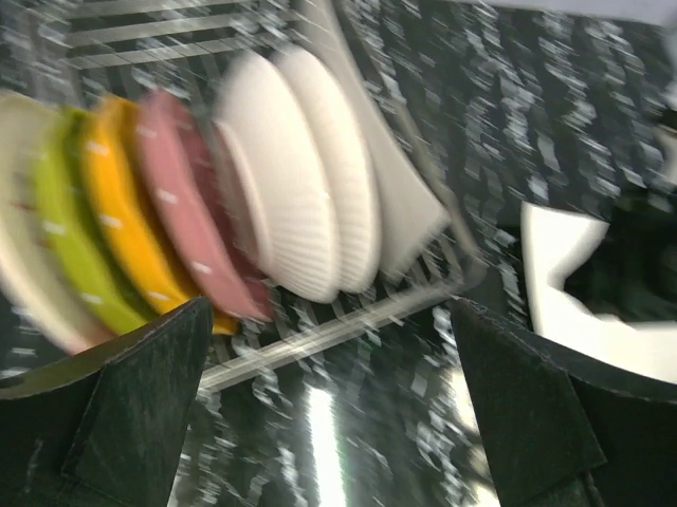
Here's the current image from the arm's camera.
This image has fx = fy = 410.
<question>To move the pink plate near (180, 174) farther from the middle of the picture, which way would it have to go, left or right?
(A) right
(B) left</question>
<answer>B</answer>
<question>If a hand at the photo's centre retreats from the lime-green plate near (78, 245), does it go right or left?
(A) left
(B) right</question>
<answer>B</answer>
